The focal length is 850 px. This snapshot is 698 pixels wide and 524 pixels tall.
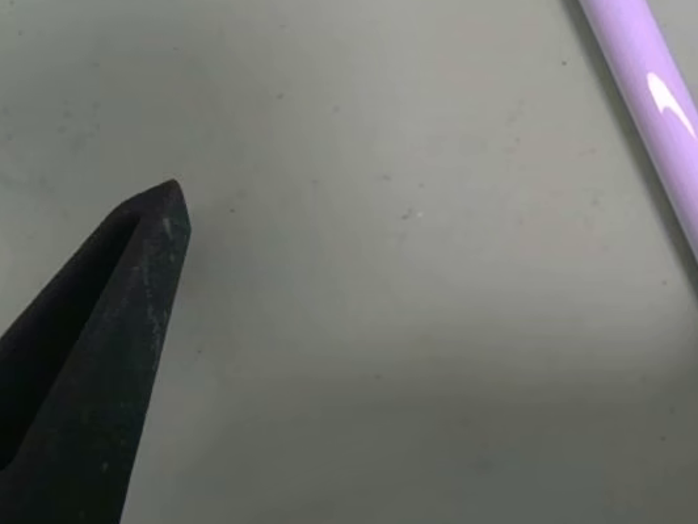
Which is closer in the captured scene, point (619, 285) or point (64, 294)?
point (64, 294)

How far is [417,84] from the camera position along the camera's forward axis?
133mm

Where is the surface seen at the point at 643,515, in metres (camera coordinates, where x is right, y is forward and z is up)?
(0.045, 0.124, -0.038)

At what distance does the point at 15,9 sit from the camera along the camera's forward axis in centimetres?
14.4

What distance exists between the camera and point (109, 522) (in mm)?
94

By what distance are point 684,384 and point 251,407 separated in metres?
0.067

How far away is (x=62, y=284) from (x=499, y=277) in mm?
64

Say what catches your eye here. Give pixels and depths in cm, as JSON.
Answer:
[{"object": "pen", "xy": [684, 143], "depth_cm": 11.9}]

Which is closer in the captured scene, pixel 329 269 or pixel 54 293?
pixel 54 293

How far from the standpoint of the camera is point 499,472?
0.421 feet

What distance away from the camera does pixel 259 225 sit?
13.6 centimetres

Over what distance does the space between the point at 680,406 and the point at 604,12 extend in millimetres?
60

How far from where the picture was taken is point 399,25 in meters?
0.134

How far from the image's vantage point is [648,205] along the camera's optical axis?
0.414ft

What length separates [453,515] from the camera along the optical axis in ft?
0.424

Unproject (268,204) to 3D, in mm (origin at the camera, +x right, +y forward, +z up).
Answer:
(-12, 136, 9)

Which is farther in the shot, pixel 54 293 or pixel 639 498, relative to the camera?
pixel 639 498

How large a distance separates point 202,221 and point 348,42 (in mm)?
37
